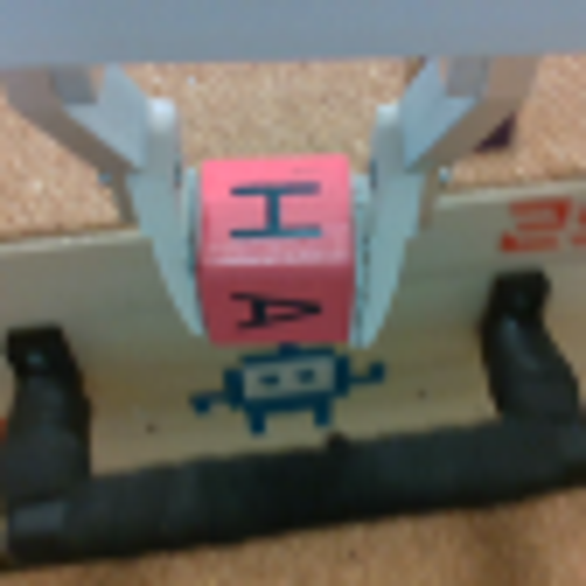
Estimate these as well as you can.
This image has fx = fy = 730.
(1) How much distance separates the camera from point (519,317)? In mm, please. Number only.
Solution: 301
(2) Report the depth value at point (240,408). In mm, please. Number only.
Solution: 348
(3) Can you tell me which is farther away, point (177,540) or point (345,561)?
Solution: point (345,561)
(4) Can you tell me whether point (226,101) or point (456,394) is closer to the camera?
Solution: point (226,101)
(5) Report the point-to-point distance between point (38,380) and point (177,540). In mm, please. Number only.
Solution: 84
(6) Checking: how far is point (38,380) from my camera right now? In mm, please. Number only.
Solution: 289
